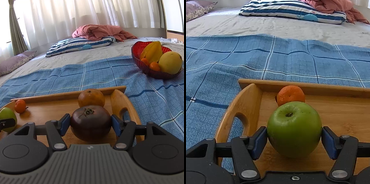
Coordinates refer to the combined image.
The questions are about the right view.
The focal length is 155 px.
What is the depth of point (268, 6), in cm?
85.9
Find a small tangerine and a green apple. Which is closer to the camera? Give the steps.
Small tangerine: at (291, 95), depth ~ 20.9 cm
Green apple: at (294, 128), depth ~ 12.5 cm
Comparison: 12.5 < 20.9
Closer: green apple
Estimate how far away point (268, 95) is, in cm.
24.6
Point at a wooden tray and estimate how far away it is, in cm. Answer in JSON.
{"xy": [354, 110], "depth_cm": 24.1}
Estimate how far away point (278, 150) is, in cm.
13.4
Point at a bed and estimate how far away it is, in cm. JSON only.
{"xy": [259, 28], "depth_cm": 63.5}
